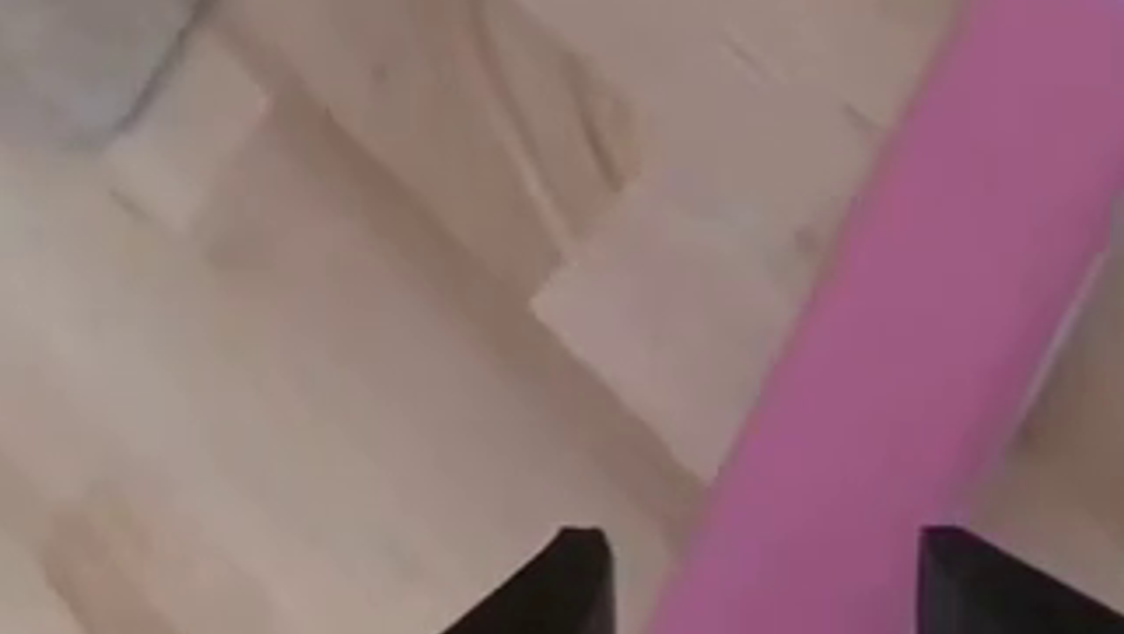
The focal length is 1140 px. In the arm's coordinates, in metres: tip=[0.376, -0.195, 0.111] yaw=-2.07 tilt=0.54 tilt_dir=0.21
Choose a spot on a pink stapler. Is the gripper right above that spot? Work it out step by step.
Pink stapler: at (891, 481)
Spot straight below the gripper: (869, 550)
Gap right in the picture: about 0.003 m
Gap up in the picture: about 0.009 m
Picture right, in the arm's axes = (cos(yaw), sin(yaw)) = (cos(-2.07), sin(-2.07)) = (-0.479, -0.878)
Picture up, in the arm's axes = (-sin(yaw), cos(yaw)) = (0.878, -0.479)
Move = gap right * picture right + gap up * picture up = 0.003 * (-0.479, -0.878) + 0.009 * (0.878, -0.479) = (0.006, -0.007) m
Goal = tip + move = (0.376, -0.195) + (0.006, -0.007) = (0.382, -0.202) m
Distance to move = sqrt(0.006^2 + (-0.007)^2) = 0.009 m
Lined up (within 0.02 m)? 0.009 < 0.02, so yes
